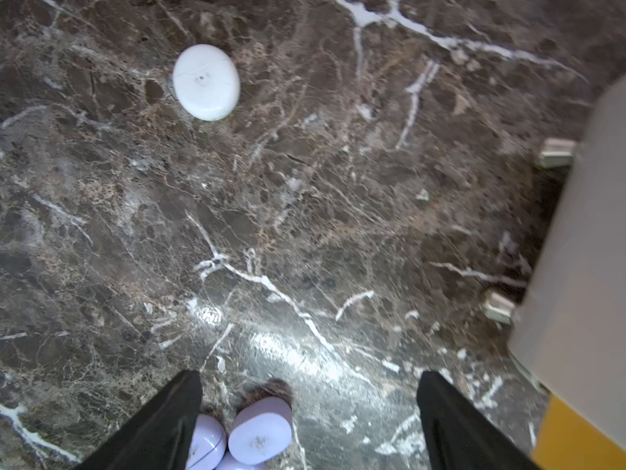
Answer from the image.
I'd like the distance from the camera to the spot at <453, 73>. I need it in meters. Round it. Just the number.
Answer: 0.22
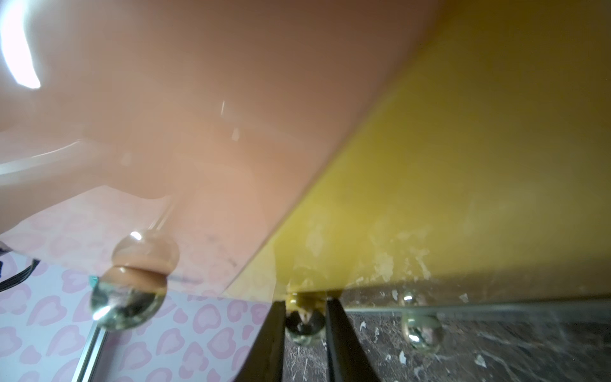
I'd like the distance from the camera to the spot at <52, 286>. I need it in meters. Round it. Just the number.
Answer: 0.50
